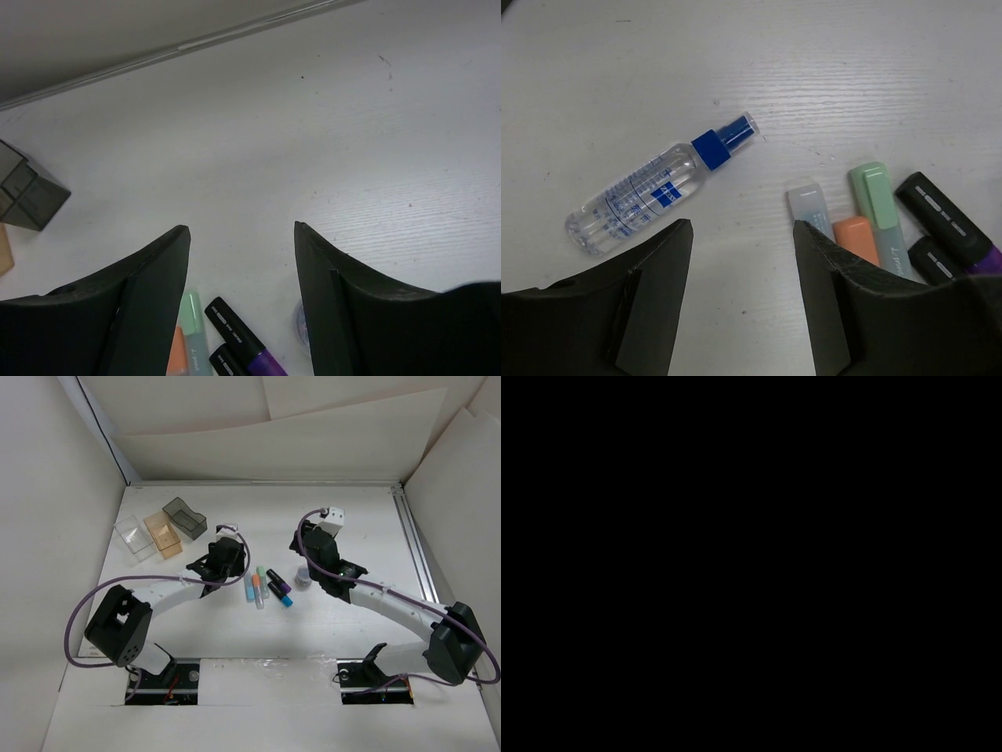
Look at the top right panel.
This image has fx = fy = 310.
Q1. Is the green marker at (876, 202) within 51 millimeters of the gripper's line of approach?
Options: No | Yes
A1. No

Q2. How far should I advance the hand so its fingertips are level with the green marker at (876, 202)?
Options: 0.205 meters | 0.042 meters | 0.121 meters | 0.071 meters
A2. 0.042 meters

